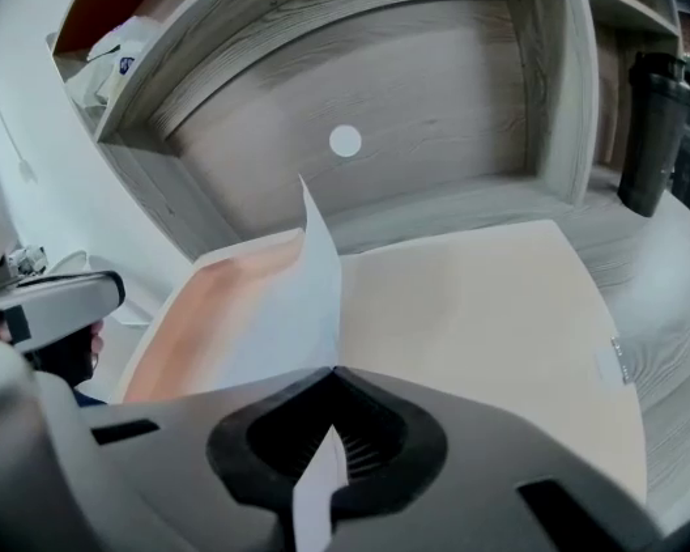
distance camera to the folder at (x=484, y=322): 13.8 cm
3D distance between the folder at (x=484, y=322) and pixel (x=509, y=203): 19.6 cm
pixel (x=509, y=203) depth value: 21.9 cm
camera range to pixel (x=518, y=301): 13.5 cm
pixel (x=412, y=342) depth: 15.4 cm
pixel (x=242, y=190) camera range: 34.2 cm
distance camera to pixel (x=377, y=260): 23.4 cm
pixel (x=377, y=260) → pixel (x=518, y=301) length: 15.1 cm
